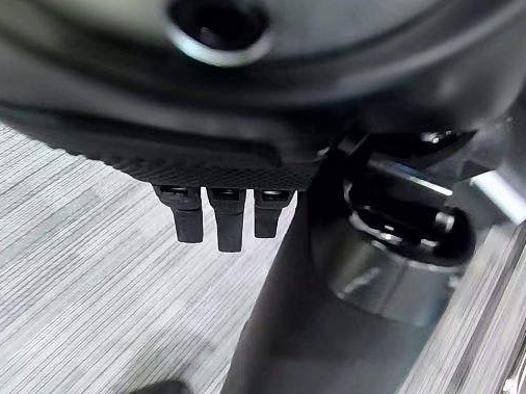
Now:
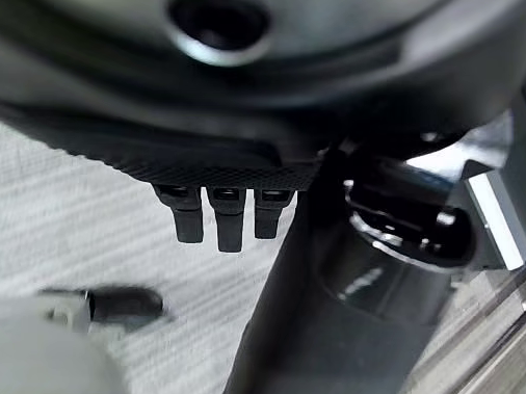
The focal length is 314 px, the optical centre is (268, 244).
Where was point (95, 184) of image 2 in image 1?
[85, 296]
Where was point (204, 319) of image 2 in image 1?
hidden
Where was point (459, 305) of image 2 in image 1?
[482, 269]
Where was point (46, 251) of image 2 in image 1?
[60, 379]
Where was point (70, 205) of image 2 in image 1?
[68, 326]
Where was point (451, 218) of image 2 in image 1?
on the gripper
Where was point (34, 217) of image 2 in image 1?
[39, 351]
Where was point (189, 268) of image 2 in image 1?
[204, 339]
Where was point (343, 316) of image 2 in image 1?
on the gripper
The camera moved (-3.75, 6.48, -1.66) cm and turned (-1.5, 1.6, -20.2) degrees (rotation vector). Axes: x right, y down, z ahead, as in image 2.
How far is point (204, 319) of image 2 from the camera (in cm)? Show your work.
Match in image 1: hidden, so can't triangulate
Estimated depth ≈ 64.4 cm
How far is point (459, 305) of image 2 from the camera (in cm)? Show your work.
Match in image 1: (482, 269)
Lens distortion: small
Without the rotation = (482, 269) rotated by (1.5, -1.6, 20.2) degrees = (449, 330)
Shift in y = 330 - 305 = 25 px
Pixels from centre = 330 - 244 = 86 px
Depth = (focal length · move down - pixels from centre · move ahead) / shift = (314 · 6.48 - 86 · (-1.66)) / 25 = (2034.72 - (-142.76)) / 25 = 2177.48 / 25 = 87.1 cm
